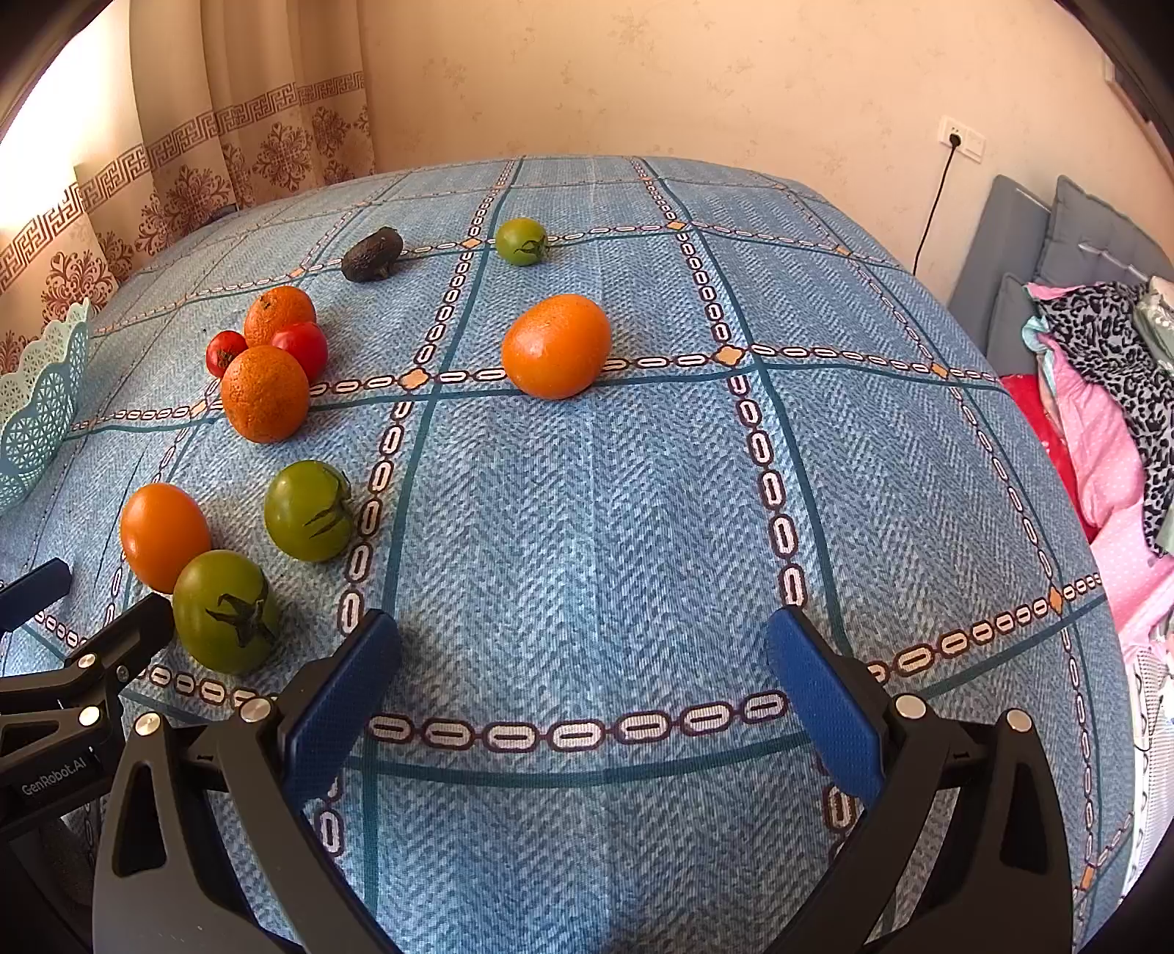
For a robot that picked up the orange at (556, 349), which way would it carry it to reach the green tomato at (307, 521), left or right in the frame?
A) left
B) right
=> A)
hey, quick one: if someone slid the dark wrinkled fruit at (368, 260) over to the green tomato at (307, 521), would it be getting closer to the camera or farther from it?
A) closer
B) farther
=> A)
Which direction must the dark wrinkled fruit at (368, 260) be moved, horizontally, to be centred in the photograph?
A) left
B) right
=> B)
Is the orange at (556, 349) thinner than 2 centimetres in width?
A) Yes
B) No
=> B)
quick one: in the image, would the green tomato at (307, 521) go down or up to get to the orange at (556, 349)?
A) down
B) up
=> B)
In the image, is the green tomato at (307, 521) down or up with respect to the dark wrinkled fruit at (368, 260)?
A) down
B) up
=> A)
